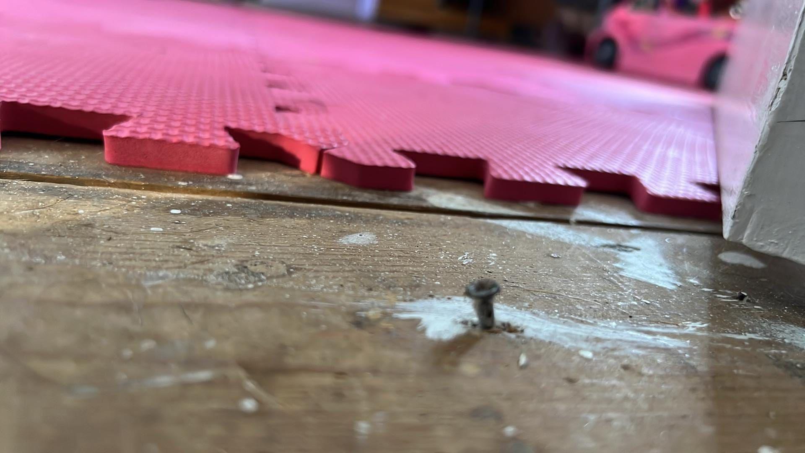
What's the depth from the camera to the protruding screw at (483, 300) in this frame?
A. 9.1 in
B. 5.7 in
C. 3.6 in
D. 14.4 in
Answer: B
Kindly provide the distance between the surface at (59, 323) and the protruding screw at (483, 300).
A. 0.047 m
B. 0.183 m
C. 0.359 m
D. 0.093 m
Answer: D
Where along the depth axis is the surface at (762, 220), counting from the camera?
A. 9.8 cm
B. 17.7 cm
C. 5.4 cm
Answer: B
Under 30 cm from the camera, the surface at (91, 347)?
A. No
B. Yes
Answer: B
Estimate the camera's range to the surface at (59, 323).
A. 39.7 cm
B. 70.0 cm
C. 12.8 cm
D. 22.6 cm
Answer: C
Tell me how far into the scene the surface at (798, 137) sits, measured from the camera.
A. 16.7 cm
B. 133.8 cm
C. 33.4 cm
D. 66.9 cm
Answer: A
